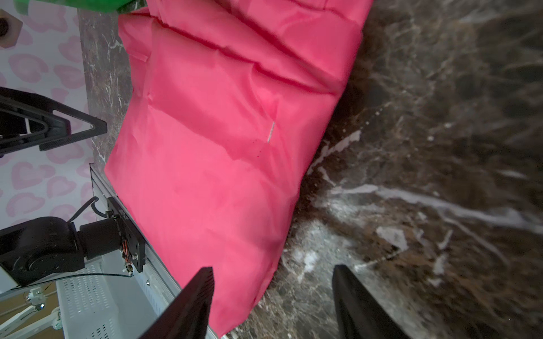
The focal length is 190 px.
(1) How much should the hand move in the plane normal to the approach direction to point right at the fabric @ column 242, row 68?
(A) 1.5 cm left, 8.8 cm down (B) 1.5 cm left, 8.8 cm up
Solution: (B) 1.5 cm left, 8.8 cm up
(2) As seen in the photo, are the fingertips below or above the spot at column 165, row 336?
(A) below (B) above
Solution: (B) above
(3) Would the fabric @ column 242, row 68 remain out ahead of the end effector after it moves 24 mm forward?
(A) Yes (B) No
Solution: (A) Yes
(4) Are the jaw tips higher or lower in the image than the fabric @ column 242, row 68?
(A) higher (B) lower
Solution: (B) lower
